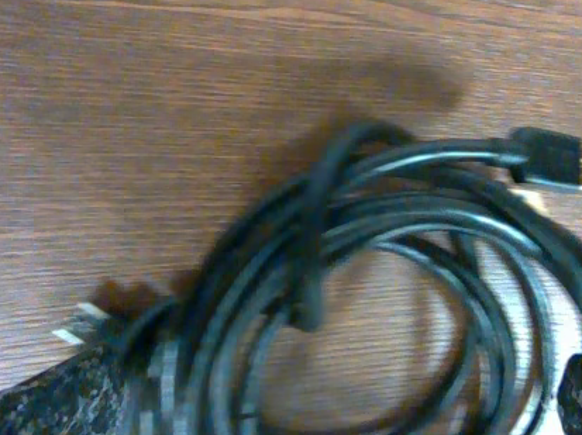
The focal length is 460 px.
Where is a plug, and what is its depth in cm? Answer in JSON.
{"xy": [554, 169], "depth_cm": 12.2}
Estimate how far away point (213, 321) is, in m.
0.123
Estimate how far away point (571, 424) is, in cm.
9.3
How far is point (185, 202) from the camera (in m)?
0.136
